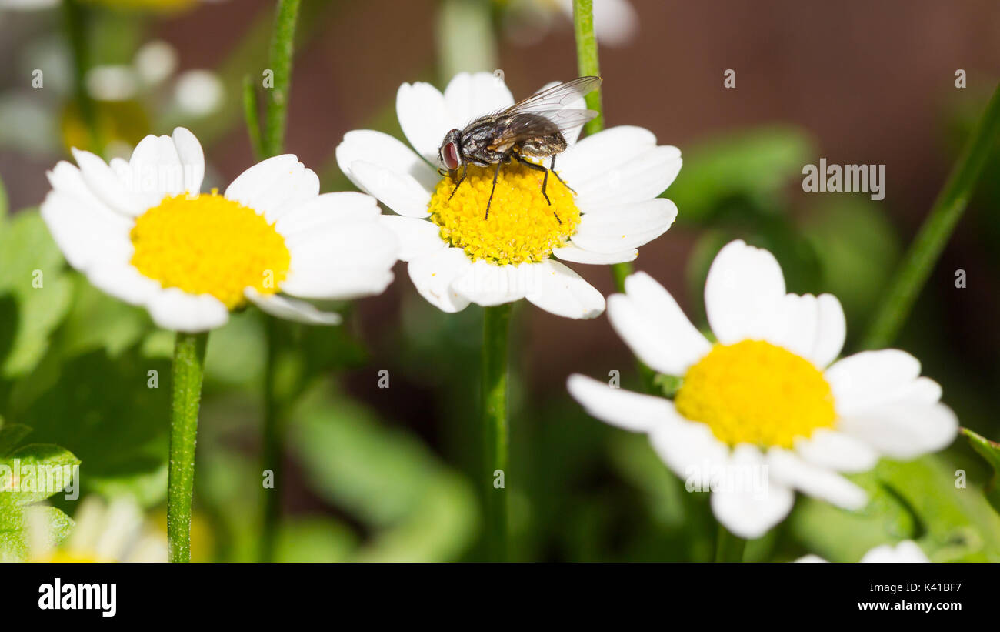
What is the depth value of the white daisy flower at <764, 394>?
Its depth is about 7.3 cm.

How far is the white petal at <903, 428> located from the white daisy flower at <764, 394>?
Around 0.7 cm, point to point.

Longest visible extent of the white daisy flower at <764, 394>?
Looks like 1.7 cm.

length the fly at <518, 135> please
Probably 1.0 cm.

